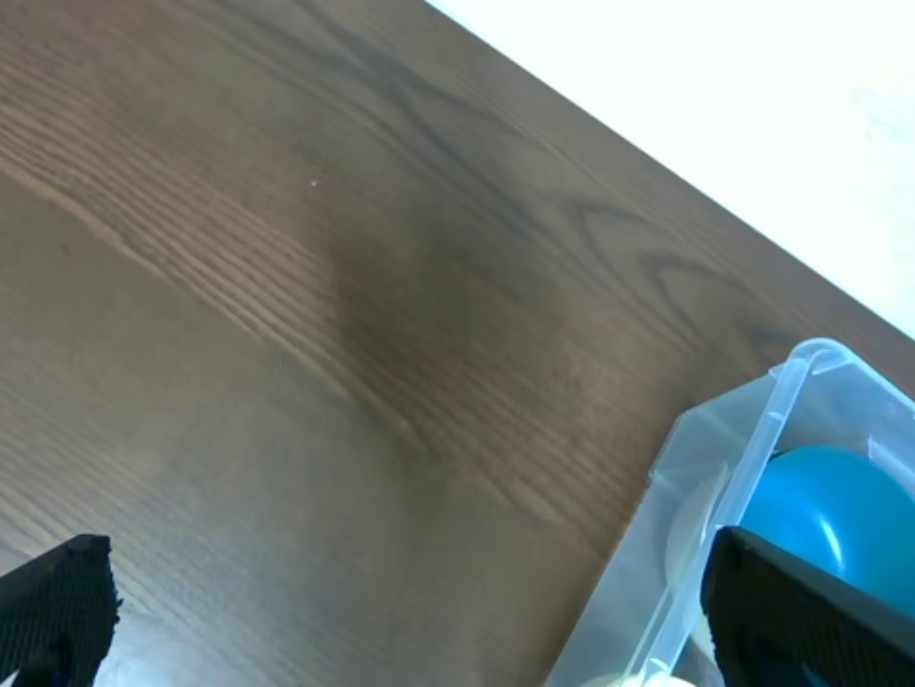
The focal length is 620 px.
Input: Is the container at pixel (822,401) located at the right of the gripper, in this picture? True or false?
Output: true
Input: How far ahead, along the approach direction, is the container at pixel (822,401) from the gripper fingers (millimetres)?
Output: 279 mm
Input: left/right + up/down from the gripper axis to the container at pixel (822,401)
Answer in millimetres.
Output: right: 283 mm, down: 141 mm
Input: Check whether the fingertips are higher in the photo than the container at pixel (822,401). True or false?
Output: false
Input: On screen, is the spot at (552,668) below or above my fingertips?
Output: below
